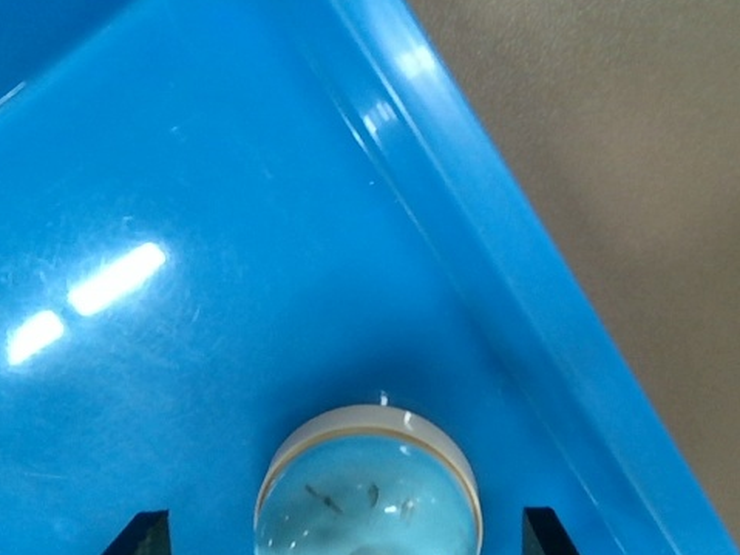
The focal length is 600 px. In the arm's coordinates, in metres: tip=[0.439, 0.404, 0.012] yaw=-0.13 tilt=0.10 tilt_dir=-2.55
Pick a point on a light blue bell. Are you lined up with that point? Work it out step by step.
Light blue bell: at (368, 534)
Spot straight below the gripper: (345, 520)
Error right in the picture ~ 0.008 m
Error up in the picture ~ 0.008 m (measured parallel to the ground, though from here the point appears below the landing spot)
Picture right, in the arm's axes = (cos(yaw), sin(yaw)) = (cos(-0.13), sin(-0.13)) = (0.992, -0.130)
Picture up, in the arm's axes = (-sin(yaw), cos(yaw)) = (0.130, 0.992)
Move = error right * picture right + error up * picture up = 0.008 * (0.992, -0.130) + 0.008 * (0.130, 0.992) = (0.009, 0.007) m
Target = tip + move = (0.439, 0.404) + (0.009, 0.007) = (0.448, 0.411) m
Length of the move = sqrt(0.009**2 + 0.007**2) = 0.011 m
Lined up (within 0.02 m)? 0.011 < 0.02, so yes
